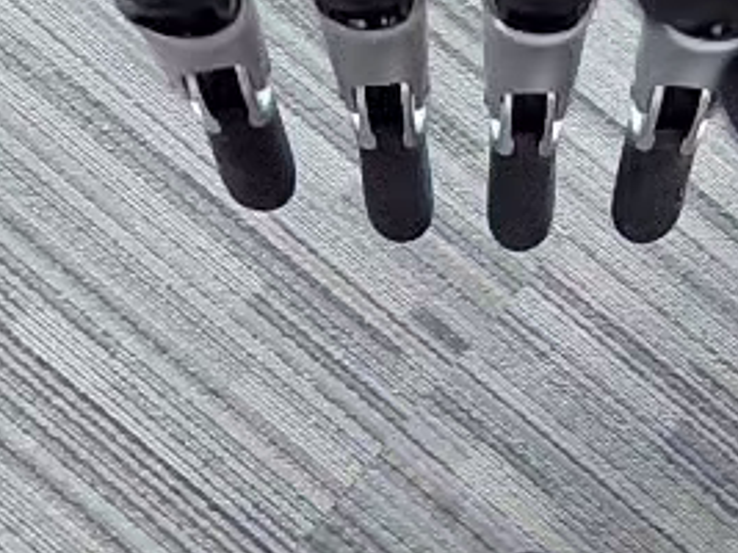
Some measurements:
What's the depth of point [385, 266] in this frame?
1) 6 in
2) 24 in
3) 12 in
2

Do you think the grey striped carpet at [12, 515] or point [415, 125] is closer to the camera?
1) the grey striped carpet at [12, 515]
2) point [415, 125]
2

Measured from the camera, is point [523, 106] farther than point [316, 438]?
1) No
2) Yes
1

